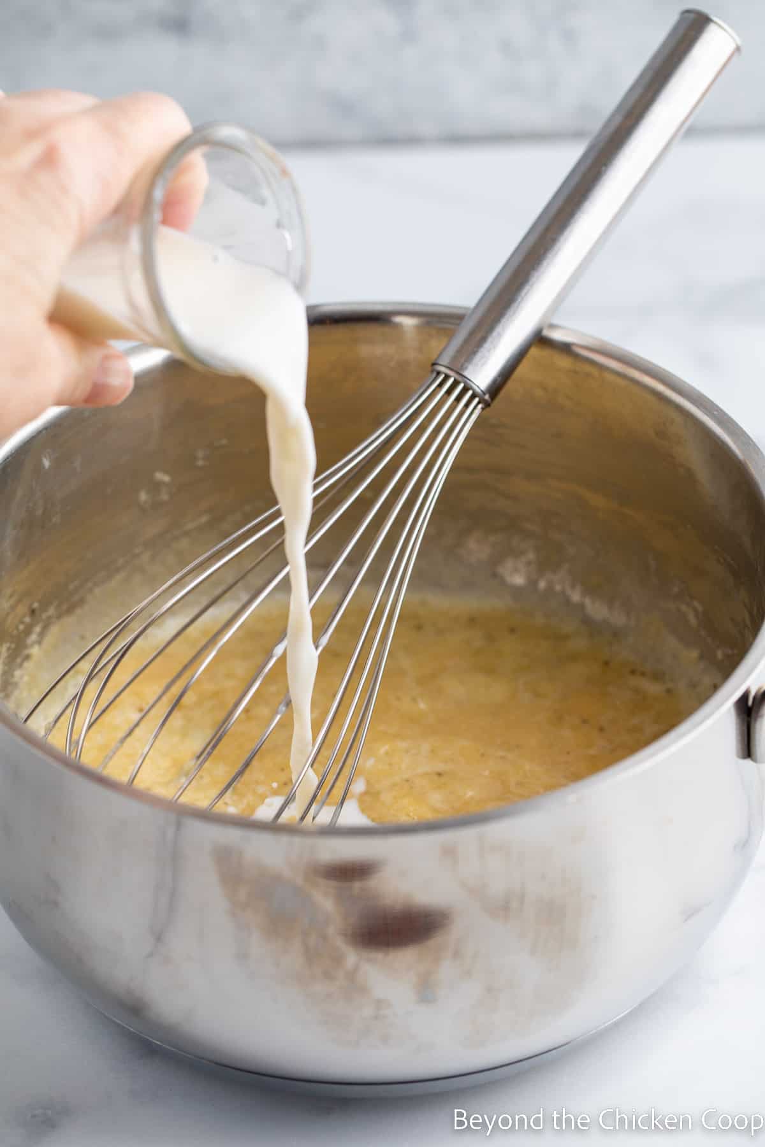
| the whisk handle at (588, 202) real width (meters) | 0.017 |
| the whisk handle at (588, 202) camera depth (meters) | 0.563 |
